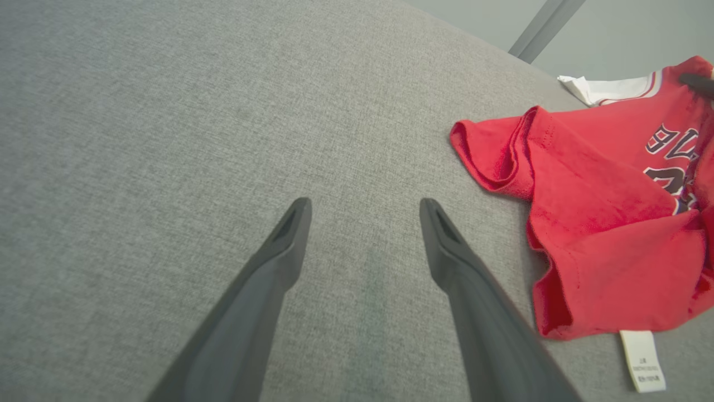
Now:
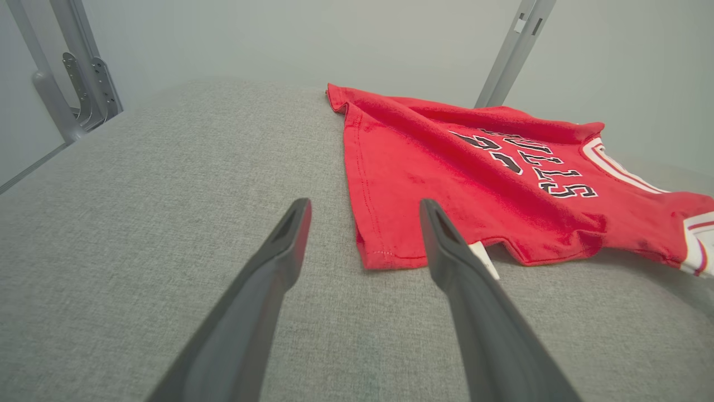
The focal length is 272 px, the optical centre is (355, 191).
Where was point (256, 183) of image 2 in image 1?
[280, 37]
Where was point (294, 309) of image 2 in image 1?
[310, 156]
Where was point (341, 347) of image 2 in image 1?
[353, 199]
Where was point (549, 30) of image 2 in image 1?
out of view
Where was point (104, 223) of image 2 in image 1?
[108, 34]
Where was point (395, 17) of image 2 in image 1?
out of view
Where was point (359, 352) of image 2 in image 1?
[371, 208]
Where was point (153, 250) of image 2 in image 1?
[162, 70]
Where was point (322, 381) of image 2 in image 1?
[330, 223]
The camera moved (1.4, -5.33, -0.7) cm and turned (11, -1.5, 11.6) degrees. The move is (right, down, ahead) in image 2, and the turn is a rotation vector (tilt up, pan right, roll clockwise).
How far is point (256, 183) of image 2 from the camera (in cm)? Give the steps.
Match in image 1: (280, 37)
Lens distortion: small
Without the rotation = (280, 37) rotated by (-11, 1.5, -11.6) degrees = (271, 116)
Disparity in y = 116 - 183 = -67 px
Pixels from centre = 116 - 191 = -75 px
Depth = (focal length * move down - pixels from centre * move ahead) / disparity = (272 * (-5.33) - (-75) * (-0.7)) / (-67) = (-1449.76 - 52.5) / (-67) = -1502.26 / (-67) = 22.4 cm
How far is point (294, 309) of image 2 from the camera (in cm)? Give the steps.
Match in image 1: (310, 156)
Lens distortion: small
Without the rotation = (310, 156) rotated by (-11, 1.5, -11.6) degrees = (317, 217)
Disparity in y = 217 - 309 = -92 px
Pixels from centre = 217 - 191 = 26 px
Depth = (focal length * move down - pixels from centre * move ahead) / disparity = (272 * (-5.33) - 26 * (-0.7)) / (-92) = (-1449.76 - (-18.2)) / (-92) = -1431.56 / (-92) = 15.6 cm
